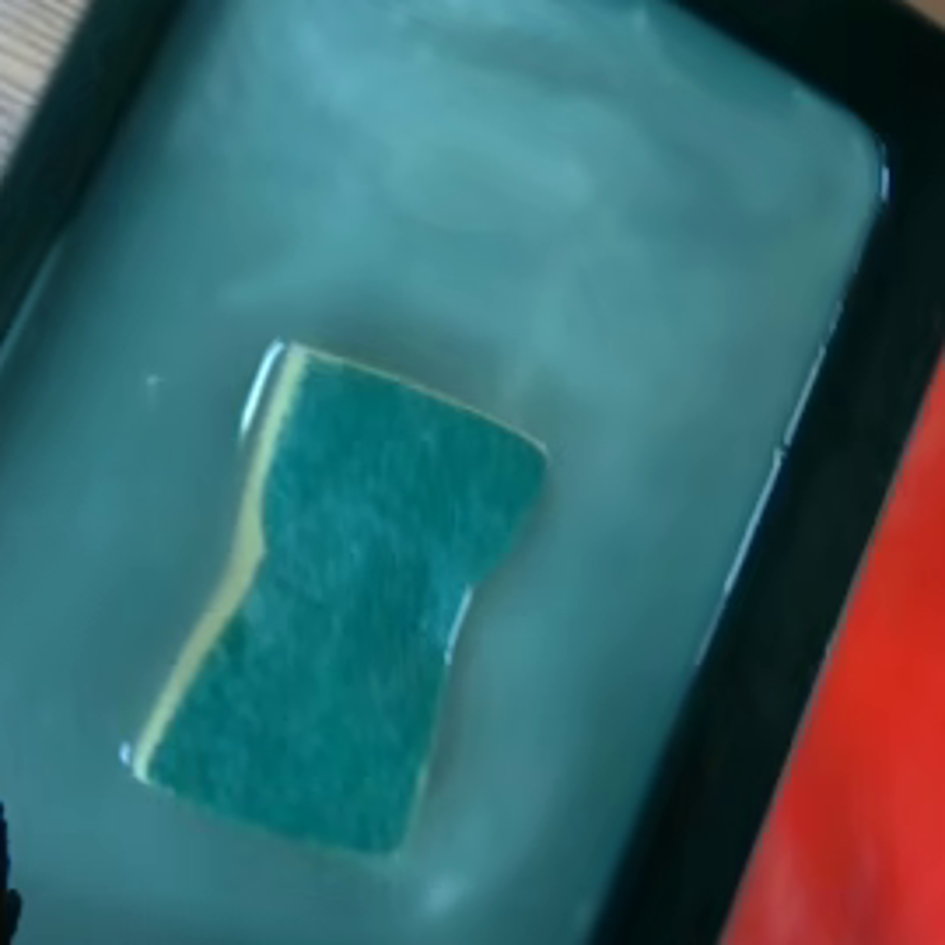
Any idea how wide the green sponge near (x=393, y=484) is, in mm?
About 49 millimetres

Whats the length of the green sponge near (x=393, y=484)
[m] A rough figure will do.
About 0.09 metres

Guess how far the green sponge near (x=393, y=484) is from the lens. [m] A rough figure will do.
About 0.23 metres

